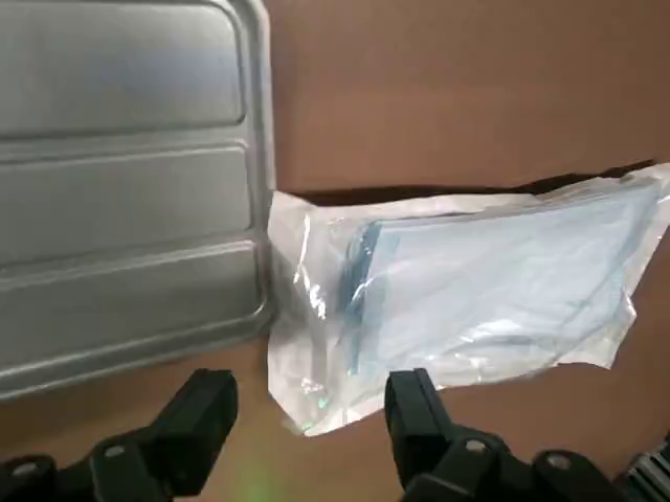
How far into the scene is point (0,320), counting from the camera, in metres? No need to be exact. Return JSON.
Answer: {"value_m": 0.15}
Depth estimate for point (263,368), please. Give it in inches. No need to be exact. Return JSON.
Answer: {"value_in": 8}
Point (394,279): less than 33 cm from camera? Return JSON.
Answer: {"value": true}
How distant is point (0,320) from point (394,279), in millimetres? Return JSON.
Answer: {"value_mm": 154}
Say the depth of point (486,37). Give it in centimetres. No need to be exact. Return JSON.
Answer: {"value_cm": 16}
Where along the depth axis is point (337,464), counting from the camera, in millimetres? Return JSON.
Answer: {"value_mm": 298}
